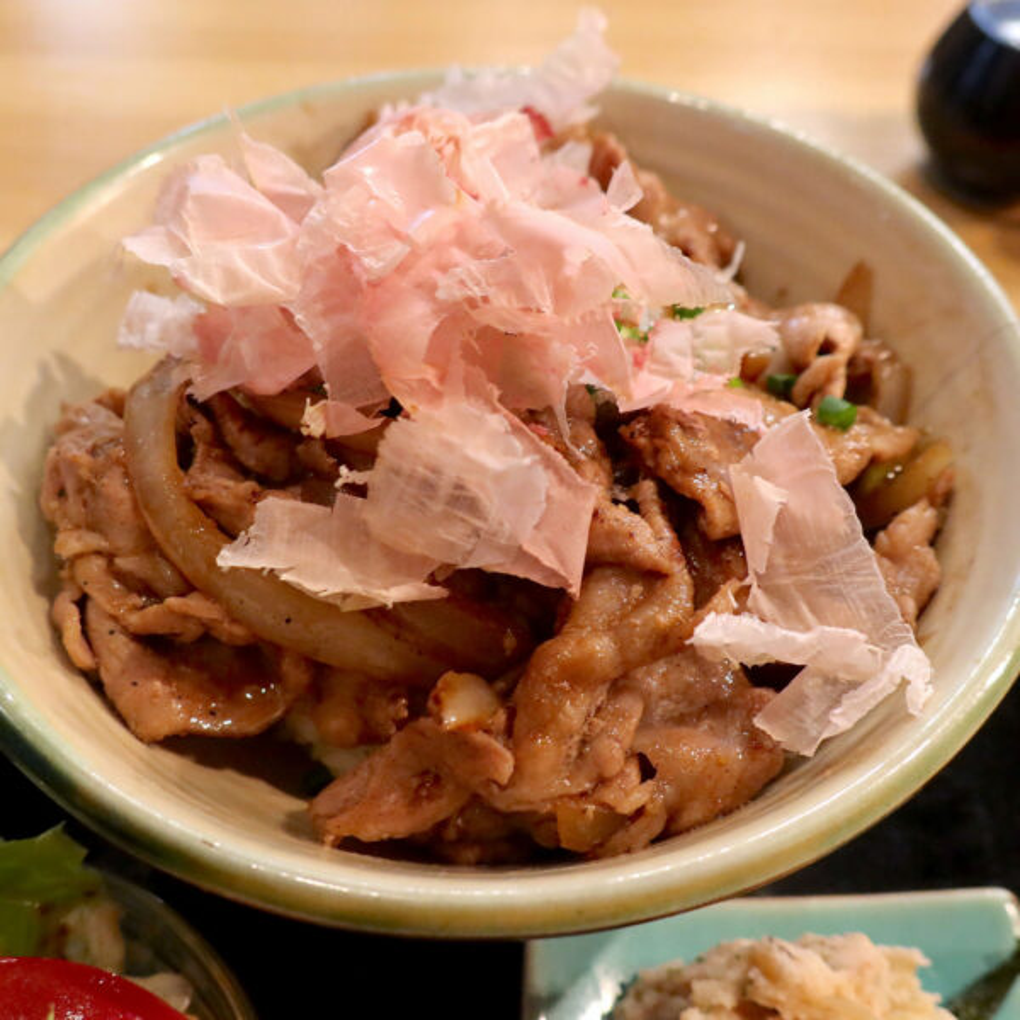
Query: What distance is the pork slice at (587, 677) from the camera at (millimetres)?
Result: roughly 231 millimetres
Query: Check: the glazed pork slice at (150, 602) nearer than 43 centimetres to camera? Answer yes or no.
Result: yes
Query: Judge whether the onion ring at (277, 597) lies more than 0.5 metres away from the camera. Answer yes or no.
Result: no
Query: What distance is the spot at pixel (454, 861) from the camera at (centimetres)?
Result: roughly 24.0 centimetres
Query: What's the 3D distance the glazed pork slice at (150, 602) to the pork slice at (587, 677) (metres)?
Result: roughly 0.071 metres
